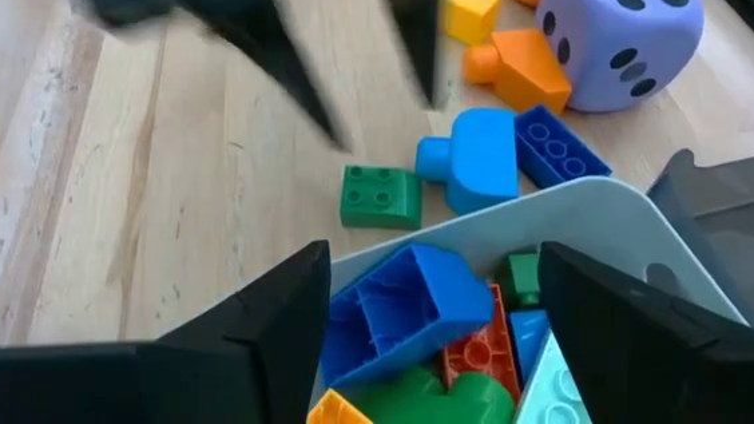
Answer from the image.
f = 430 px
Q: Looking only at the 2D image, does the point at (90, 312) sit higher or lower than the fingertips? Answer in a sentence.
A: The point at (90, 312) is lower in the 2D image.
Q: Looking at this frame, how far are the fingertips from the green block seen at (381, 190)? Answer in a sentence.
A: The fingertips are 5.6 inches from the green block seen at (381, 190).
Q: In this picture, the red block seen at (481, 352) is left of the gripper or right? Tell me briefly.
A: From what I can see, right.
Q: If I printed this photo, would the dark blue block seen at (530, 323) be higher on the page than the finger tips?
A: No.
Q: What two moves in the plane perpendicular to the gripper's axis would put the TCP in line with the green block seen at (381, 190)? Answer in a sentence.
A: Aligning the claw with the green block seen at (381, 190) in the gripper's own frame takes 0.8 inches to the left and 1.3 inches down.
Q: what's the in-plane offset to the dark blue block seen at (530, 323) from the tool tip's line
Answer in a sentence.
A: Shift it 1.9 inches to the right and 2.8 inches down.
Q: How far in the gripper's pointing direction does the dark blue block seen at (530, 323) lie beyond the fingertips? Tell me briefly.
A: 2.5 inches more.
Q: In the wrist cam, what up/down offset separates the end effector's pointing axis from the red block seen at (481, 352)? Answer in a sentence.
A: Nudge it 3.1 inches down.
